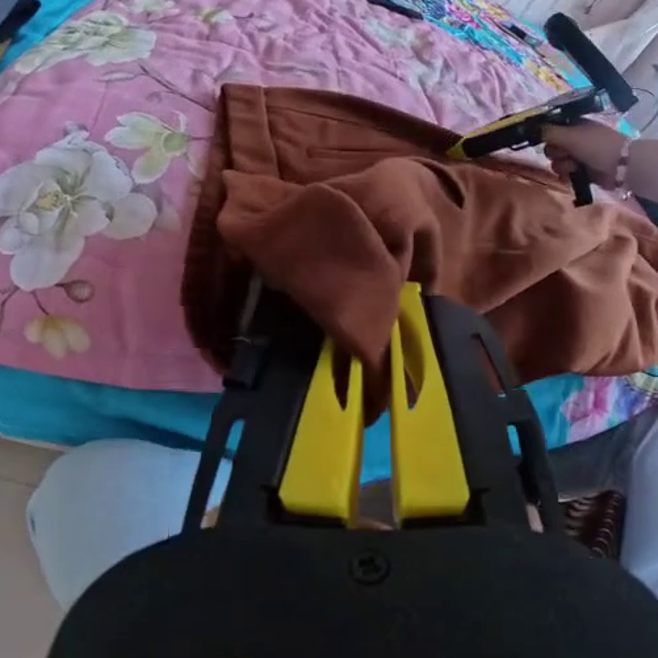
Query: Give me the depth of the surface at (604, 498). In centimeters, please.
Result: approx. 42.5 centimeters
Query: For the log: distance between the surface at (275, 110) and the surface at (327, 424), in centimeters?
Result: approx. 37.4 centimeters
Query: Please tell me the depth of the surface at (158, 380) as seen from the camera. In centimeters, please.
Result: approx. 28.2 centimeters
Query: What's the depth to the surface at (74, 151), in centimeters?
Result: approx. 27.9 centimeters
